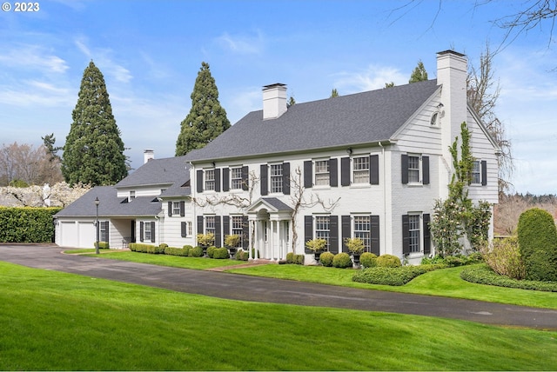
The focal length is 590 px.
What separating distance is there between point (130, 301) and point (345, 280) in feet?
44.4

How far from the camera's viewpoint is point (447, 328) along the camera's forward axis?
14227 mm

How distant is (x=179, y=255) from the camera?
38875mm

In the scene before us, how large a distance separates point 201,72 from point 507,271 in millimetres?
44350

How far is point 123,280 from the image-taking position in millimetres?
26516

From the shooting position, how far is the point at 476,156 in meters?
33.1

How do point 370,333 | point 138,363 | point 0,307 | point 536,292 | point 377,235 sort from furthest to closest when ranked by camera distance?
point 377,235 > point 536,292 > point 370,333 > point 0,307 > point 138,363

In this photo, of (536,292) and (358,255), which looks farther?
(358,255)

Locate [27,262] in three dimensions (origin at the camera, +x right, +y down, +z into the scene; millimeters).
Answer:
(-15230, 4619, 35656)

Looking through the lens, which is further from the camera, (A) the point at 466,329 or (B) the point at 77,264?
(B) the point at 77,264

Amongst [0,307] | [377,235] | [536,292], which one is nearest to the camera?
[0,307]

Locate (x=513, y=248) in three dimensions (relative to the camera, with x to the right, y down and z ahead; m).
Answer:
(9.81, 2.60, 24.59)

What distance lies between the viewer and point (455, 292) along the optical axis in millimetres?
22203

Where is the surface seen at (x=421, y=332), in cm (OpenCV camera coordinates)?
(322, 329, 1320)

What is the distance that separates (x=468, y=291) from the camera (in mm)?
22156

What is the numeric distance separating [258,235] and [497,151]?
15.1 meters

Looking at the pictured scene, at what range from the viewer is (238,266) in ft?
105

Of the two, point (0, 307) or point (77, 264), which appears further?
point (77, 264)

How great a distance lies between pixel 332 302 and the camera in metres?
19.9

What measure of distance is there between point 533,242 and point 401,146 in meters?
8.34

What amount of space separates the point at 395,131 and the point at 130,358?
21944mm

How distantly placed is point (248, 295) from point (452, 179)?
14.2m

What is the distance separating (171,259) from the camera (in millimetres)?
36531
